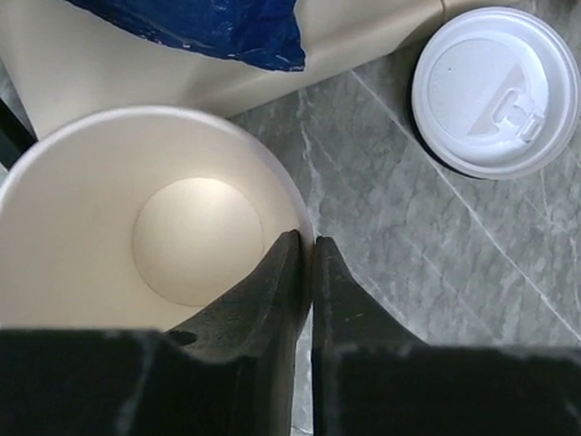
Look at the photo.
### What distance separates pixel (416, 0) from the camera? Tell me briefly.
Close to 10.7 inches.

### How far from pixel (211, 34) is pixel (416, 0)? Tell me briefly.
roughly 4.7 inches

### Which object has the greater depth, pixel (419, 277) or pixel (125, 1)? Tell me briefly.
Pixel (419, 277), I'd say.

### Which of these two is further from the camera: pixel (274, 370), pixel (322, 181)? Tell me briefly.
It would be pixel (322, 181).

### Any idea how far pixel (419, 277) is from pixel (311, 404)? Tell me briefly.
It comes to 3.9 inches.

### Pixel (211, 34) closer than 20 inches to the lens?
Yes.

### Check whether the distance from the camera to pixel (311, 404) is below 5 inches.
No.

